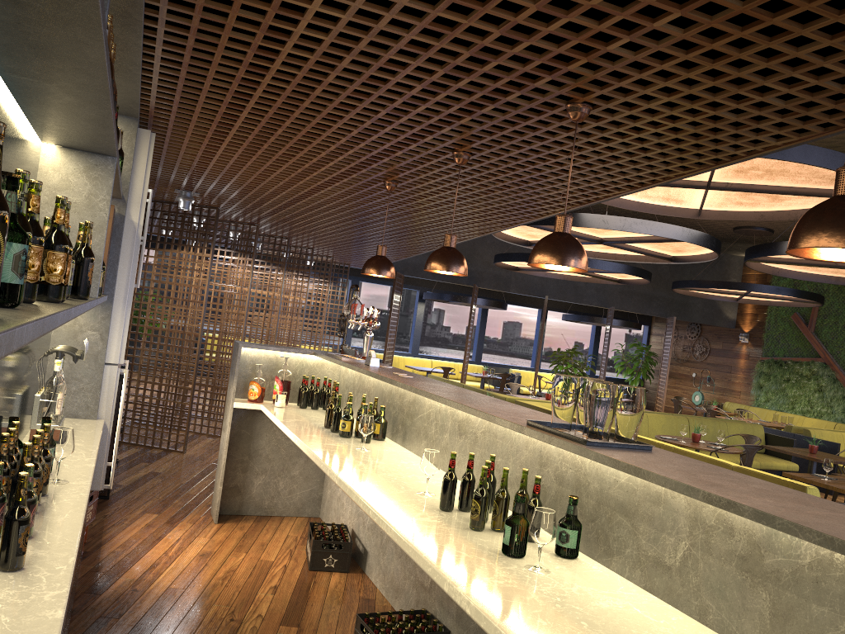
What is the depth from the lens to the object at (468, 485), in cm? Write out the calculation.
Edge pixels: (473, 452), (462, 511)
Actual size parallel to the image plane ≈ 26.4 cm
Size in the image = √((473 - 462)² + (511 - 452)²) = 60 px
Focal length ≈ 730 px
Depth = focal length × actual size / size in the image = 730 × 26.4 / 60 = 321.2 cm
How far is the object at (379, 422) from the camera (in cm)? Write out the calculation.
Edge pixels: (383, 405), (378, 440)
Actual size parallel to the image plane ≈ 23.1 cm
Size in the image = √((383 - 378)² + (440 - 405)²) = 35 px
Depth = focal length × actual size / size in the image = 730 × 23.1 / 35 = 481.8 cm
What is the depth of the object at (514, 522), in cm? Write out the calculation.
Edge pixels: (519, 491), (513, 557)
Actual size parallel to the image plane ≈ 24.2 cm
Size in the image = √((519 - 513)² + (557 - 491)²) = 66 px
Depth = focal length × actual size / size in the image = 730 × 24.2 / 66 = 267.7 cm
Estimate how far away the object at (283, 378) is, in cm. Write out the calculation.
Edge pixels: (285, 356), (279, 406)
Actual size parallel to the image plane ≈ 39.9 cm
Size in the image = √((285 - 279)² + (406 - 356)²) = 50 px
Depth = focal length × actual size / size in the image = 730 × 39.9 / 50 = 582.5 cm
